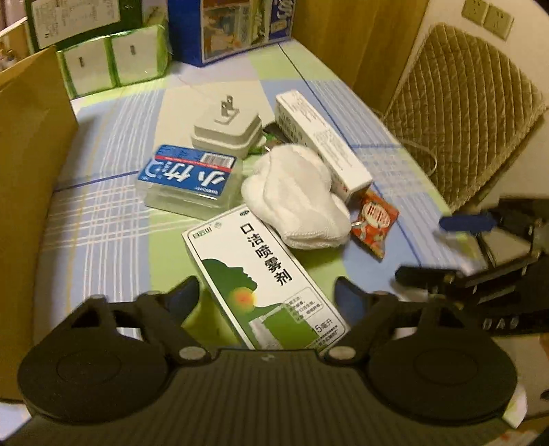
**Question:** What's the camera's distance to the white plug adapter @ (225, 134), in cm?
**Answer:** About 23.4 centimetres.

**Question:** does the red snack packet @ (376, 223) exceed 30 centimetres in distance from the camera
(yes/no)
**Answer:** No.

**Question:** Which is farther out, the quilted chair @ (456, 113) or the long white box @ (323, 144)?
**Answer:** The quilted chair.

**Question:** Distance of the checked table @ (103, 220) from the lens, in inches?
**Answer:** About 7.8 inches.

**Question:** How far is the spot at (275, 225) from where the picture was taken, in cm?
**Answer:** About 16.0 centimetres.

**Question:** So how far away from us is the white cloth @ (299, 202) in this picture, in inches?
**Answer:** About 6.3 inches.

